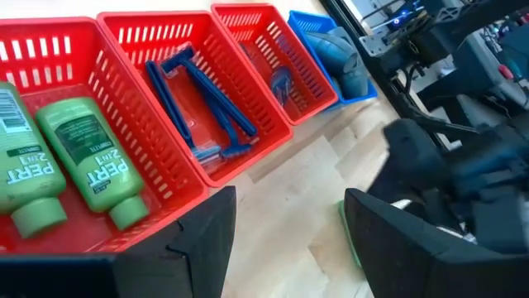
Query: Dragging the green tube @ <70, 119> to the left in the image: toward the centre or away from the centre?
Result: away from the centre
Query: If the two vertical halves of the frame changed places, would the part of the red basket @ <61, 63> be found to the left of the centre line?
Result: no
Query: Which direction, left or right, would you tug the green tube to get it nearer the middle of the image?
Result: right
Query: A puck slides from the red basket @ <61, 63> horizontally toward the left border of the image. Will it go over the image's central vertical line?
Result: no
